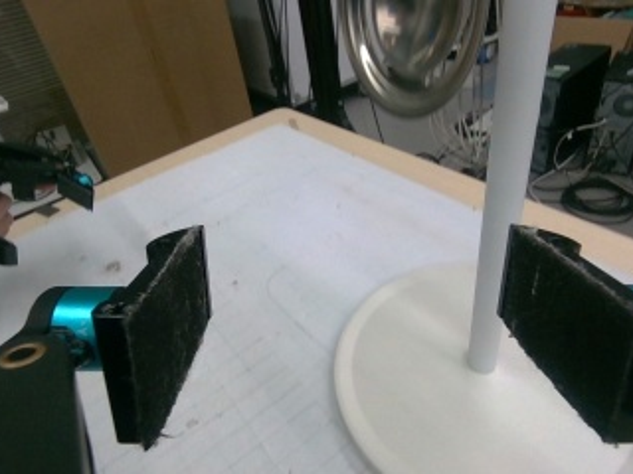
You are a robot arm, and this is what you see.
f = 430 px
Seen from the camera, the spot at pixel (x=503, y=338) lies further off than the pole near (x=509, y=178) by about 11 centimetres.
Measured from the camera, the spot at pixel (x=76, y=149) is 212 centimetres away.
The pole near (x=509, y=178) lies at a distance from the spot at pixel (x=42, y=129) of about 263 centimetres.
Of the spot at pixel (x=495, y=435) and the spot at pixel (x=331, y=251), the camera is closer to the spot at pixel (x=495, y=435).
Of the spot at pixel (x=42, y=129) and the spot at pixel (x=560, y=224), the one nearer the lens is the spot at pixel (x=560, y=224).
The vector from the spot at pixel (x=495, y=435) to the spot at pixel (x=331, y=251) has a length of 23 centimetres.
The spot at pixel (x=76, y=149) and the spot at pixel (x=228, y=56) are 91 centimetres apart.
